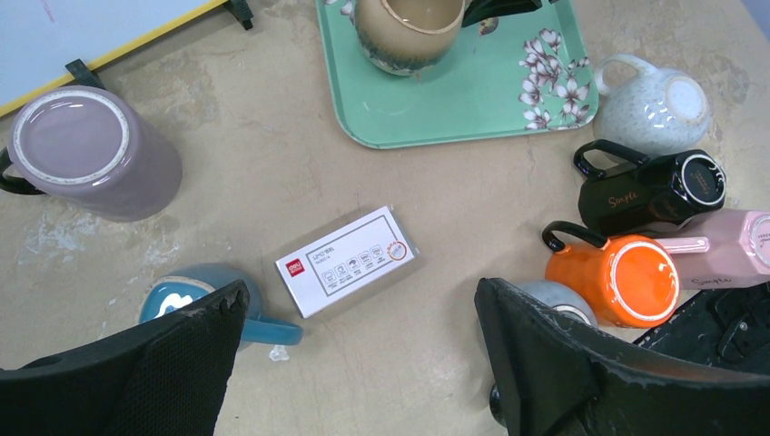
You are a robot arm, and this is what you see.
If the photo were flipped horizontally, which side would the speckled white mug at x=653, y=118 be on, left or right?
Left

A person stands in front of the camera, facing it. Which of their hands, right or left, is farther from the speckled white mug?
Right

Which way, left or right, is the wrong direction to pan the camera to centre the green flowered tray at x=508, y=86?
Left

